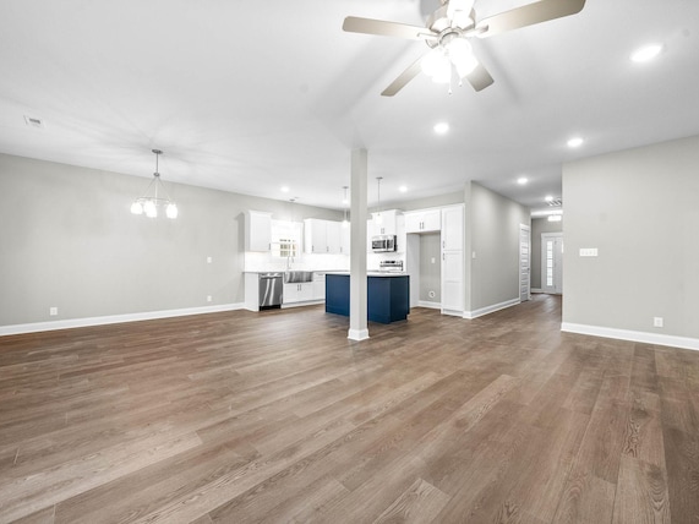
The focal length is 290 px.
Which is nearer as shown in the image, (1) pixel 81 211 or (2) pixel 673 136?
(2) pixel 673 136

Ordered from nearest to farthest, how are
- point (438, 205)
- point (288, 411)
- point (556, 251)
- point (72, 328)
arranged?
1. point (288, 411)
2. point (72, 328)
3. point (438, 205)
4. point (556, 251)

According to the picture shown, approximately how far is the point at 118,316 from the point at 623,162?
8710mm

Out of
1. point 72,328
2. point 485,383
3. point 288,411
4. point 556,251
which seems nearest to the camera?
point 288,411

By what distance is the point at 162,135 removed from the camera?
152 inches

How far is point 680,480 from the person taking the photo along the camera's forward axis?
5.16 ft

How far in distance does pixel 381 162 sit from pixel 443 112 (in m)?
1.75

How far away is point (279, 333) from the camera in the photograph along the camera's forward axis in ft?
15.2

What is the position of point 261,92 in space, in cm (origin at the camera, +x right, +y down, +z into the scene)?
(-87, -167, 289)

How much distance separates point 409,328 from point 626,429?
3109 mm

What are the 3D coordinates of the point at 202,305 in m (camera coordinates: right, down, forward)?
(-3.26, 0.97, 6.46)

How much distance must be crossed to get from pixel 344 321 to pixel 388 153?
3.10 m

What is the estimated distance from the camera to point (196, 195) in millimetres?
6381

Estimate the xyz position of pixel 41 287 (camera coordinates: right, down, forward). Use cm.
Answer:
(-497, 41, 466)

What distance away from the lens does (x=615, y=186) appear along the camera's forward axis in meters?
4.48

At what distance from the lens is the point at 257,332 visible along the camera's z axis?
471 cm

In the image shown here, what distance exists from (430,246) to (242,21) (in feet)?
21.3

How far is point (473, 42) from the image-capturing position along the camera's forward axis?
2.24m

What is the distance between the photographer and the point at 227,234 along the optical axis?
22.5 ft

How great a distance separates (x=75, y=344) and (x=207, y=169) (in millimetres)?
3289

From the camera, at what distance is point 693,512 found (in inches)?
54.0

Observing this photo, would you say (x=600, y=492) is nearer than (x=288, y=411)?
Yes
